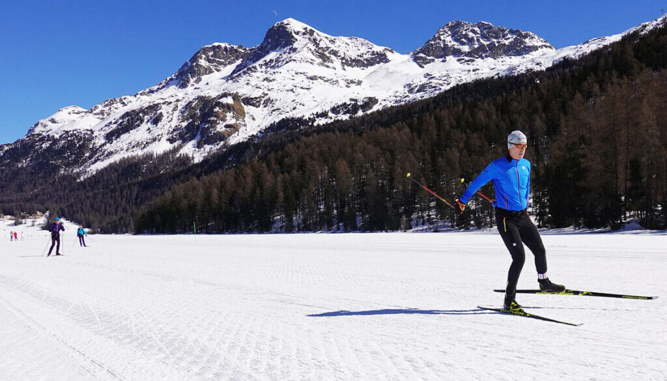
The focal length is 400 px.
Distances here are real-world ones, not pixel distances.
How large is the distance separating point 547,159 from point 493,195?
59.3 ft

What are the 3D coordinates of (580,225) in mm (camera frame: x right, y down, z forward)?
(20345, 2849, 33344)

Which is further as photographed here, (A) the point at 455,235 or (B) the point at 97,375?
(A) the point at 455,235

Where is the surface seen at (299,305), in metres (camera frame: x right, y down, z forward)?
(-0.48, 1.65, 5.78)

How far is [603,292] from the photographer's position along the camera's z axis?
5.84 meters

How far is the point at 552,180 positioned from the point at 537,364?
38.7 meters

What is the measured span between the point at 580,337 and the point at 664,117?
3885cm

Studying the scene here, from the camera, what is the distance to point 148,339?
4.30 meters

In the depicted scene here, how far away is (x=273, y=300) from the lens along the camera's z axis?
6.23 meters

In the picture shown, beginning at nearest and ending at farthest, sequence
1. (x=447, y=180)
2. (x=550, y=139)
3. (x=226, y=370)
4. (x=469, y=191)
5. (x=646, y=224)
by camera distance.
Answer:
(x=226, y=370) < (x=469, y=191) < (x=646, y=224) < (x=447, y=180) < (x=550, y=139)

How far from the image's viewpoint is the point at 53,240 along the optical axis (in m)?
19.2

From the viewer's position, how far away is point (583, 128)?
44.9m

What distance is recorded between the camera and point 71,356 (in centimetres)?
383

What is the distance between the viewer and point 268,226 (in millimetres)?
76688

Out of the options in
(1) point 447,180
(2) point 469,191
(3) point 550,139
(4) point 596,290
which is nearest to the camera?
(2) point 469,191

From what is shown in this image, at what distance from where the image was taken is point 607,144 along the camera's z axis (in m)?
33.3

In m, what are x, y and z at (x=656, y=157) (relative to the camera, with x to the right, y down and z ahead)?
(23.78, -2.45, 29.77)

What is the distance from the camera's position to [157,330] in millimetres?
4652

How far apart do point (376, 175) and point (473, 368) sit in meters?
71.1

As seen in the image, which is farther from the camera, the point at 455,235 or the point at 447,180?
the point at 447,180

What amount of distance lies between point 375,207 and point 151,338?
60491mm

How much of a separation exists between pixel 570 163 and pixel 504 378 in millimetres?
38024

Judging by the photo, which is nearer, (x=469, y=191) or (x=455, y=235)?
(x=469, y=191)
